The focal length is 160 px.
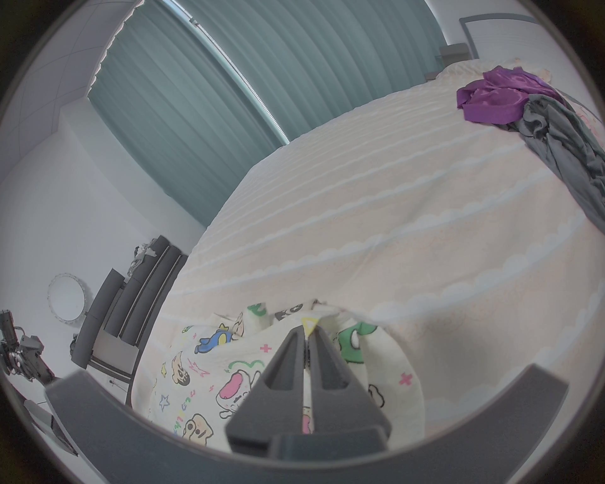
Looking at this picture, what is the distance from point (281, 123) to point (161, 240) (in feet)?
5.856

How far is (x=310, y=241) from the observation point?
0.223 meters

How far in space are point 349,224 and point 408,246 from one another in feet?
0.264

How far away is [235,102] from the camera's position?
1.052 meters

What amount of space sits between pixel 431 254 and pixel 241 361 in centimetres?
17.7

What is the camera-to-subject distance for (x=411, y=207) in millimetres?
165

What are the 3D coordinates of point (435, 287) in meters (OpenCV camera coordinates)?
(0.105, 0.035, 0.104)

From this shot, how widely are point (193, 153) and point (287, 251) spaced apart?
1846mm

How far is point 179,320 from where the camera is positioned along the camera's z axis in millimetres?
283

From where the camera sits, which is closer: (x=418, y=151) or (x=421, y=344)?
(x=421, y=344)

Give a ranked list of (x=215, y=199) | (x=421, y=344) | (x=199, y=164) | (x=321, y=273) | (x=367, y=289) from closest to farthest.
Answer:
(x=421, y=344), (x=367, y=289), (x=321, y=273), (x=199, y=164), (x=215, y=199)

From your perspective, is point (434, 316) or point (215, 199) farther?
point (215, 199)

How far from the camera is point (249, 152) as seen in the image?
139.7 centimetres

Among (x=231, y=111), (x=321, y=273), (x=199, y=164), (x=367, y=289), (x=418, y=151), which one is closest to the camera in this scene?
(x=367, y=289)

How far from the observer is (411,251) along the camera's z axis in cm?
13.4

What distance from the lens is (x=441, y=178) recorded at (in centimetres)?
16.2

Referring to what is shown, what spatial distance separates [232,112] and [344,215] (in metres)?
1.564

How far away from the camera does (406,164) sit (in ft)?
0.714

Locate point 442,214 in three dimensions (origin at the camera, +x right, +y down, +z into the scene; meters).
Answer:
(0.146, -0.029, 0.136)

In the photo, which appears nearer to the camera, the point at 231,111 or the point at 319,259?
the point at 319,259

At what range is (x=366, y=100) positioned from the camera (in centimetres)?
101.8

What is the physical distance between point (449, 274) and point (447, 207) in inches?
3.20

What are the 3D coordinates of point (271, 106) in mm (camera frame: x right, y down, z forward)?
(-252, -1117, 1084)
